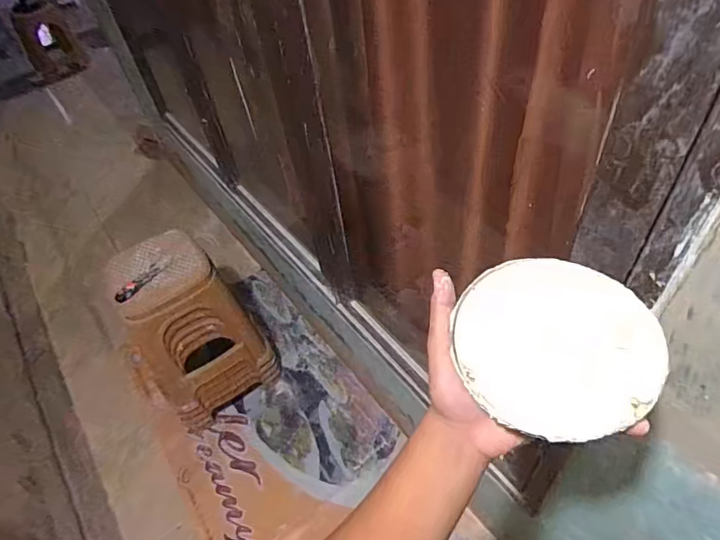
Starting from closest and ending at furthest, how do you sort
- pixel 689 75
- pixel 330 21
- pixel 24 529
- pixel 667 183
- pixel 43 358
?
1. pixel 689 75
2. pixel 667 183
3. pixel 330 21
4. pixel 24 529
5. pixel 43 358

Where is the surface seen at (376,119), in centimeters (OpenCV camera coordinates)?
(4.0, -35.6, 112.0)

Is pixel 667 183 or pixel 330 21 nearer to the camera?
pixel 667 183

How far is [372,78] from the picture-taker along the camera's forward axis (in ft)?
3.404

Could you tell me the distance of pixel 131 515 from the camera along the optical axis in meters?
1.448

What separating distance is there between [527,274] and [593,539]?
109.5 cm

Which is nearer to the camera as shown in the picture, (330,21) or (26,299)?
(330,21)

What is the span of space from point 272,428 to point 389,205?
87.7 cm

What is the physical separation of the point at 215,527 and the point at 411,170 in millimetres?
1186

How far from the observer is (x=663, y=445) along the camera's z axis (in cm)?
57.9

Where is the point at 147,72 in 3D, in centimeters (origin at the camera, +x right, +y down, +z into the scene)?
(-97.6, -91.0, 221.7)

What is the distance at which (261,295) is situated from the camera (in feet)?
6.871

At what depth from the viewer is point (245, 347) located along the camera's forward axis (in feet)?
5.096

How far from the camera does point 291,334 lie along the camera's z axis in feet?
6.210

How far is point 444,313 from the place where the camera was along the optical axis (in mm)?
376

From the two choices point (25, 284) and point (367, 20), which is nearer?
point (367, 20)

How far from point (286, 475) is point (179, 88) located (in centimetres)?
179.4

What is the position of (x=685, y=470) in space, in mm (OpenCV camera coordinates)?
(399, 245, 571)

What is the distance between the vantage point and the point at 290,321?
2016mm

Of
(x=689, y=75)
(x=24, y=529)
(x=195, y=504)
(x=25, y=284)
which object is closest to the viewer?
(x=689, y=75)

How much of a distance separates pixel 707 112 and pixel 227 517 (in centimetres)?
154.1

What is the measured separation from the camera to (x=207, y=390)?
61.19 inches

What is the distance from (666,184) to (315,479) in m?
1.364
